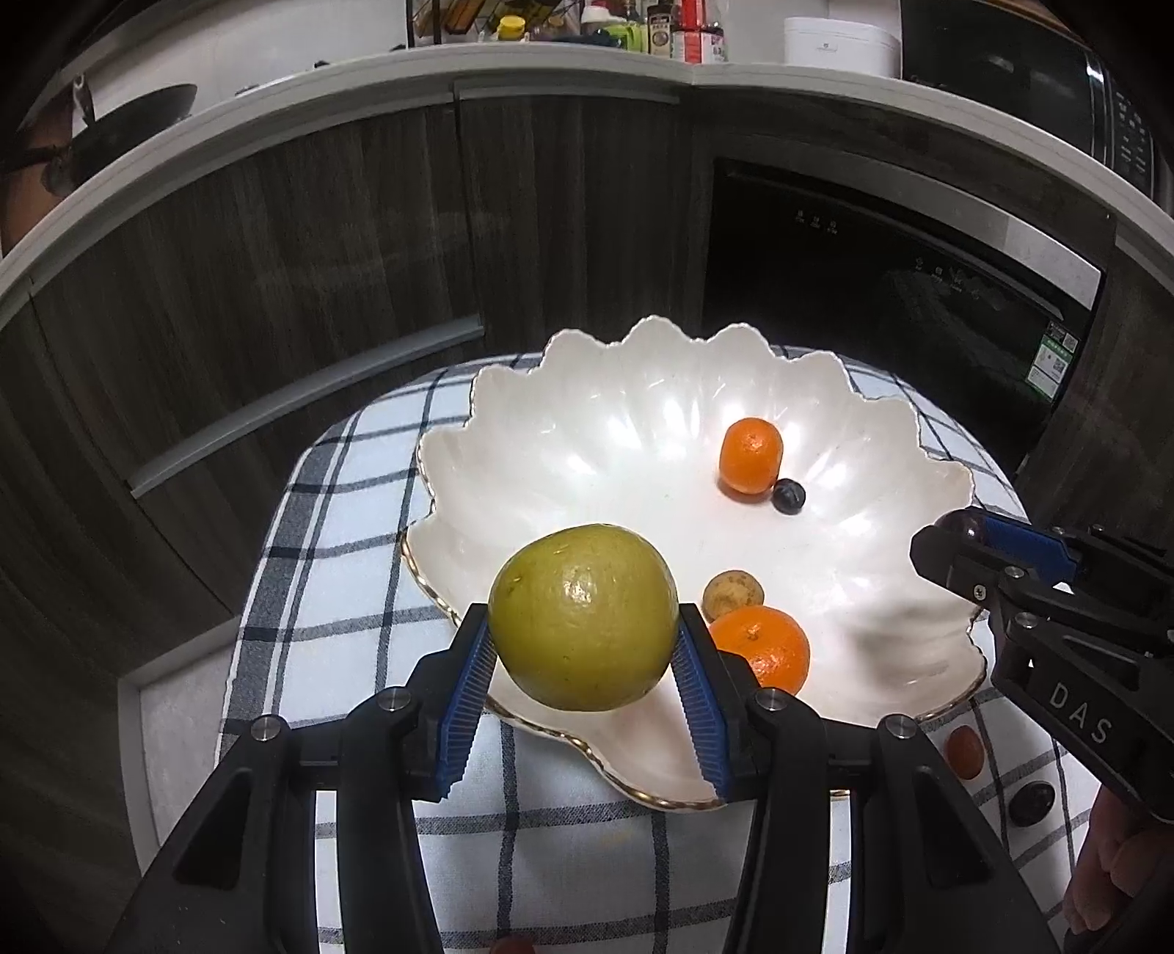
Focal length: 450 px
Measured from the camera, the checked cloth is 139 millimeters away.
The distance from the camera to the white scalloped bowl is 284 millimeters.
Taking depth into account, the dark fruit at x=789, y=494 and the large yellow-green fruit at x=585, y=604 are 195 millimeters apart.
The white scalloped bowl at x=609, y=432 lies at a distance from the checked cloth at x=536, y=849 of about 235 millimeters.
